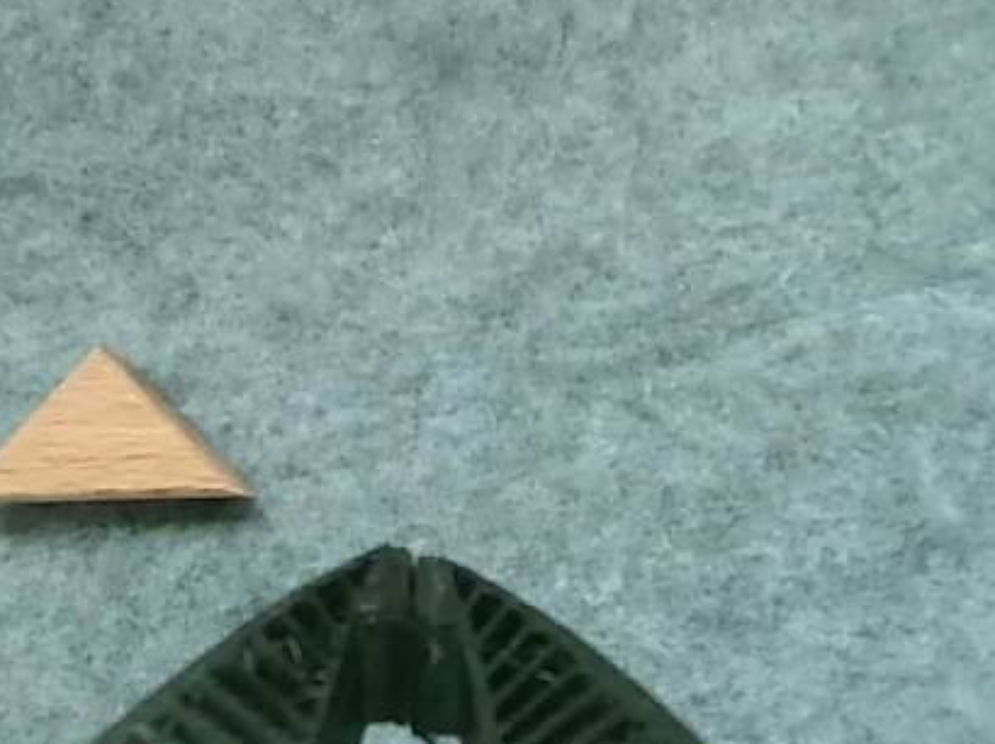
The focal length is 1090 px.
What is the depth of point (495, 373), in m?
0.18
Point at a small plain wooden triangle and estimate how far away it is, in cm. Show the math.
Pixel: (103, 438)
Edge pixels: (100, 348), (103, 499)
Span in the image = sqrt((103 - 100)**2 + (499 - 348)**2) = 151 px
Actual span ~ 2.4 cm
Distance from the camera = focal length * actual span / span in the image = 1090 * 2.4 / 151 = 17.3 cm
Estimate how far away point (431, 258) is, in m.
0.18
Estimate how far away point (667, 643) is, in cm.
16.7
